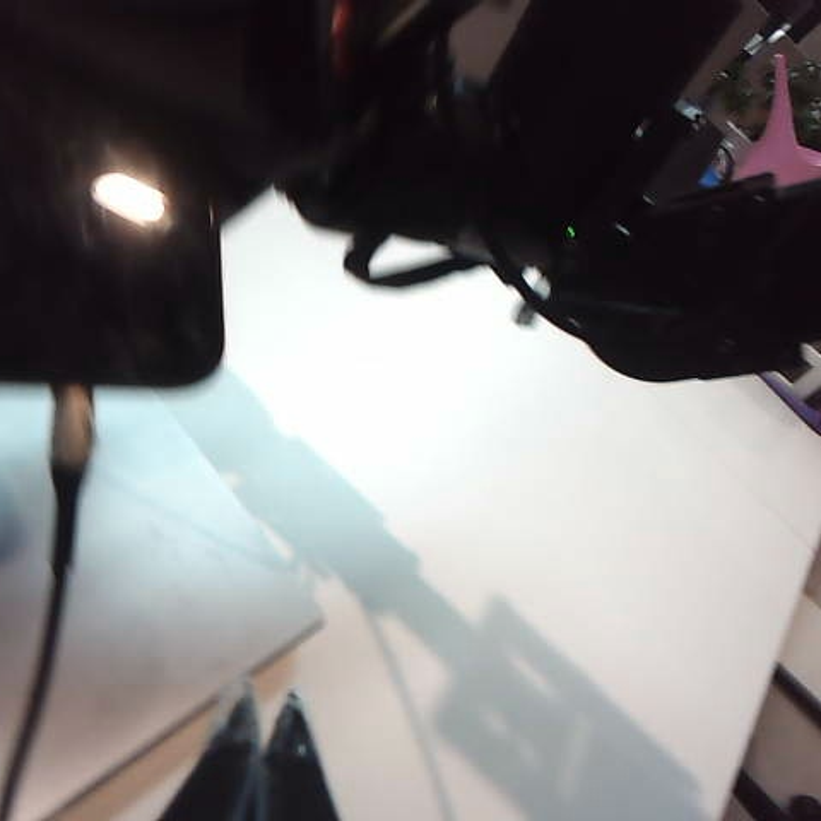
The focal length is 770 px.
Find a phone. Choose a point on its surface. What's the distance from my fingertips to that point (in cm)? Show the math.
Where the fingertips would meet: pixel (267, 723), depth ≈ 9.5 cm
Phone: pixel (57, 209), depth ≈ 19.4 cm
Forward = object depth - fingertip depth = 19.4 - 9.5 = 9.9 cm
Right of the fingertips ≈ -6.2 cm
Down from the fingertips ≈ -8.8 cm
Distance = √(forward² + right² + down²) = √(9.9² + (-6.2)² + (-8.8)²) = 14.6 cm
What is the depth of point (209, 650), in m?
0.291
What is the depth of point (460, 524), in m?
0.455
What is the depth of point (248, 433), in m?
0.411
